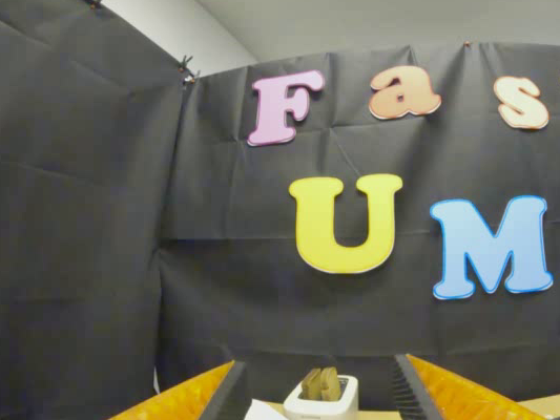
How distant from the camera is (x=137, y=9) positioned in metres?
1.921

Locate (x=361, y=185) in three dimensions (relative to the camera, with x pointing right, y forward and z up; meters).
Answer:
(0.250, 1.004, 0.087)

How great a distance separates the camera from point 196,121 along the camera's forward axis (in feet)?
4.727

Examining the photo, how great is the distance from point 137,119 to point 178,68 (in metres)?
0.454

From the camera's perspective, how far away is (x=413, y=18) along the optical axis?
2.329 metres

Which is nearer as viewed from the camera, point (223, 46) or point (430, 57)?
point (430, 57)

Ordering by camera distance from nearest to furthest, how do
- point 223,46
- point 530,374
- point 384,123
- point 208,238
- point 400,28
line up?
point 530,374 → point 384,123 → point 208,238 → point 400,28 → point 223,46

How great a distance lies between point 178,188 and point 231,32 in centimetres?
271.0

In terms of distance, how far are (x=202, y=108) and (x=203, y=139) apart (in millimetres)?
203

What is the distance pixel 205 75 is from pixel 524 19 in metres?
2.618

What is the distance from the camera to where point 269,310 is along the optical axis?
100.0 cm

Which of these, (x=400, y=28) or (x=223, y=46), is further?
(x=223, y=46)

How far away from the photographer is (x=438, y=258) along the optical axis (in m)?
0.845

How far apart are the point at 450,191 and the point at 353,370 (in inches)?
25.85

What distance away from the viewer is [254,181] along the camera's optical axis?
1183 mm

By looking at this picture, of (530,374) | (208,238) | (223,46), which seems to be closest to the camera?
(530,374)

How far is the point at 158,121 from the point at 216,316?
0.931 meters

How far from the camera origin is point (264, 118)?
127.1cm

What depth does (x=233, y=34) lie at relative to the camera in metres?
3.131

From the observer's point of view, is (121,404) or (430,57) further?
(430,57)

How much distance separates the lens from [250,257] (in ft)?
3.553

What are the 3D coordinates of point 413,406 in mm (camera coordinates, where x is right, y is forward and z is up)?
(48, 97, -84)

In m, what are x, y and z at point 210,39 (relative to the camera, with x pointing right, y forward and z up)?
(-0.692, 2.756, 1.825)
